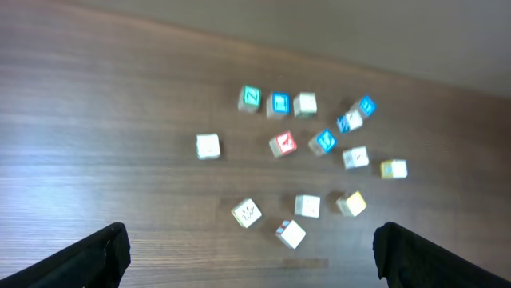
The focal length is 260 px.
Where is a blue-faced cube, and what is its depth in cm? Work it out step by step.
Position in the image: (322, 143)
Edge pixels: (312, 151), (333, 135)
Size in the image = sqrt((333 - 312)^2 + (151 - 135)^2) = 26 px
Physical size: about 4.5 cm
Depth = focal length * physical size / size in the image = 260 * 4.5 / 26 = 45.0 cm
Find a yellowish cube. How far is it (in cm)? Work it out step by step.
Position in the image: (352, 204)
Edge pixels: (341, 210), (363, 199)
Size in the image = sqrt((363 - 341)^2 + (210 - 199)^2) = 25 px
Physical size: about 4.1 cm
Depth = focal length * physical size / size in the image = 260 * 4.1 / 25 = 42.6 cm
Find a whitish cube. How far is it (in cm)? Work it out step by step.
Position in the image: (245, 212)
Edge pixels: (239, 203), (253, 222)
Size in the image = sqrt((253 - 239)^2 + (222 - 203)^2) = 24 px
Physical size: about 3.4 cm
Depth = focal length * physical size / size in the image = 260 * 3.4 / 24 = 36.8 cm
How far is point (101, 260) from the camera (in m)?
0.08
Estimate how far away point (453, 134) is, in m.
0.58
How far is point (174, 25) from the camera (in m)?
0.45
